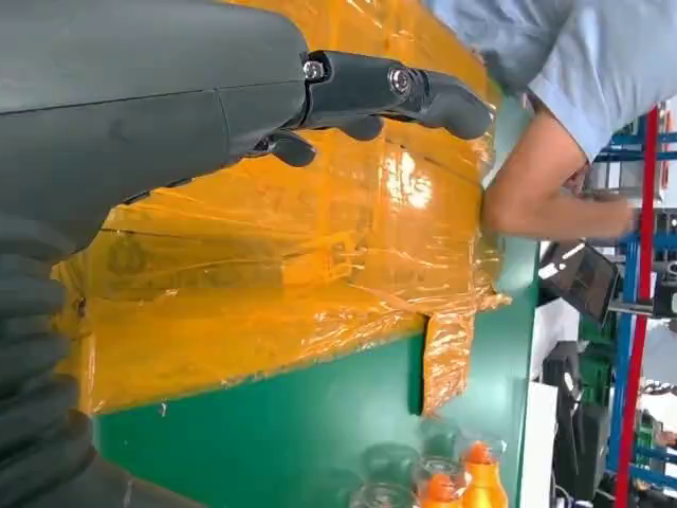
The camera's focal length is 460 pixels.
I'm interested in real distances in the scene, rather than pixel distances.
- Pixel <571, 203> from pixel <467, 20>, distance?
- Just about 258 mm.
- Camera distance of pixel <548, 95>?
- Somewhere near 495 mm.
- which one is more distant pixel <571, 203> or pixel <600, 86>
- It's pixel <571, 203>.
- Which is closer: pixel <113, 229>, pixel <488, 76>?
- Pixel <113, 229> is closer to the camera.
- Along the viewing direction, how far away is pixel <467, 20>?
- It's roughly 529 mm from the lens.
